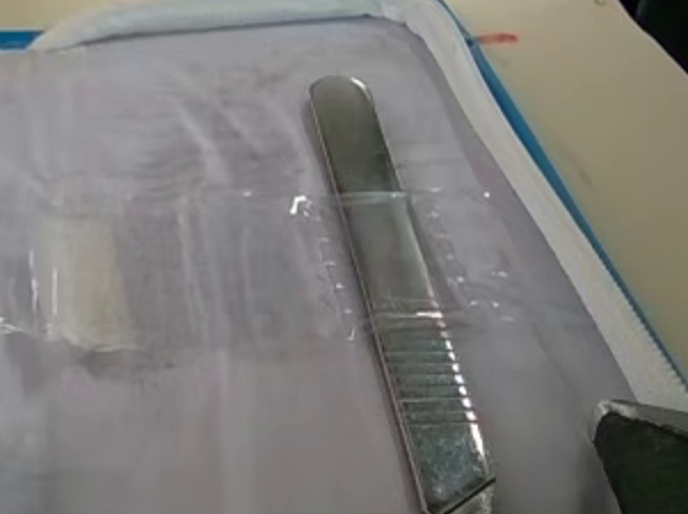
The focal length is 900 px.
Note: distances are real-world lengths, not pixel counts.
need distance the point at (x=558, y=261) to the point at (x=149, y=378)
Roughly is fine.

around 0.06 metres

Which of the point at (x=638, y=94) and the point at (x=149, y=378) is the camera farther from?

the point at (x=638, y=94)

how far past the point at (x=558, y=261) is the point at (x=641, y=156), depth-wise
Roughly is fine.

around 0.03 metres

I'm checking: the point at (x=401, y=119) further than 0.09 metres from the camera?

yes

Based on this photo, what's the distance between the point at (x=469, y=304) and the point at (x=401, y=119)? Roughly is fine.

around 0.04 metres

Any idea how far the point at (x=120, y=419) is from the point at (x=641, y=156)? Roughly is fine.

around 0.10 metres

